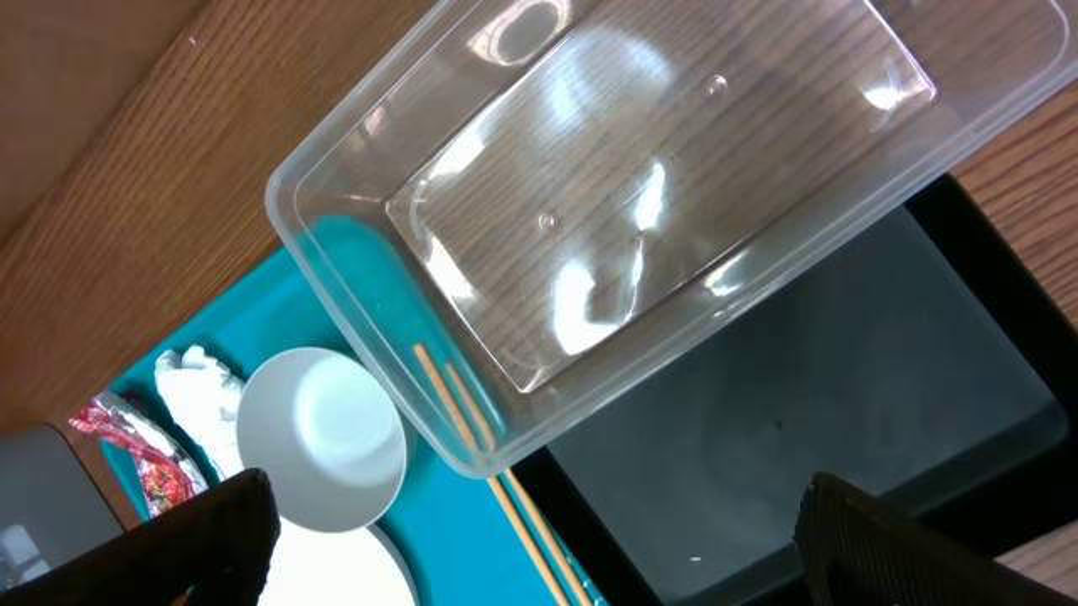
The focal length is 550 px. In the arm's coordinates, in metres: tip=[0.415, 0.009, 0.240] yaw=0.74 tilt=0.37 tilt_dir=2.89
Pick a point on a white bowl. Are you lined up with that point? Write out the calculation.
White bowl: pixel (320, 428)
Going straight down, the gripper lands at: (621, 311)
Gap right in the image: about -0.209 m
Gap up in the image: about -0.089 m
Image right, in the arm's axes = (cos(yaw), sin(yaw)) = (cos(0.74), sin(0.74)) = (0.738, 0.674)
Image up, in the arm's axes = (-sin(yaw), cos(yaw)) = (-0.674, 0.738)
Move = gap right * image right + gap up * image up = -0.209 * (0.738, 0.674) + (-0.089) * (-0.674, 0.738) = (-0.094, -0.207) m
New position = tip + move = (0.415, 0.009) + (-0.094, -0.207) = (0.321, -0.198) m
Length of the move = sqrt((-0.094)^2 + (-0.207)^2) = 0.227 m
Lined up (within 0.02 m)? 0.227 >= 0.02, so no
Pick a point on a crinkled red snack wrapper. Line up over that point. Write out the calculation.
Crinkled red snack wrapper: pixel (110, 419)
Going straight down, the gripper lands at: (621, 311)
Gap right in the image: about -0.362 m
Gap up in the image: about -0.087 m
Image right, in the arm's axes = (cos(yaw), sin(yaw)) = (cos(0.74), sin(0.74)) = (0.738, 0.674)
Image up, in the arm's axes = (-sin(yaw), cos(yaw)) = (-0.674, 0.738)
Move = gap right * image right + gap up * image up = -0.362 * (0.738, 0.674) + (-0.087) * (-0.674, 0.738) = (-0.209, -0.308) m
New position = tip + move = (0.415, 0.009) + (-0.209, -0.308) = (0.206, -0.299) m
Length of the move = sqrt((-0.209)^2 + (-0.308)^2) = 0.372 m
Lined up already (within 0.02 m)? 0.372 >= 0.02, so no
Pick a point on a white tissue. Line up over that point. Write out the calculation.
White tissue: pixel (199, 389)
Going straight down, the gripper lands at: (621, 311)
Gap right in the image: about -0.292 m
Gap up in the image: about -0.062 m
Image right, in the arm's axes = (cos(yaw), sin(yaw)) = (cos(0.74), sin(0.74)) = (0.738, 0.674)
Image up, in the arm's axes = (-sin(yaw), cos(yaw)) = (-0.674, 0.738)
Move = gap right * image right + gap up * image up = -0.292 * (0.738, 0.674) + (-0.062) * (-0.674, 0.738) = (-0.174, -0.243) m
New position = tip + move = (0.415, 0.009) + (-0.174, -0.243) = (0.241, -0.234) m
Length of the move = sqrt((-0.174)^2 + (-0.243)^2) = 0.299 m
Lined up already (within 0.02 m)? 0.299 >= 0.02, so no
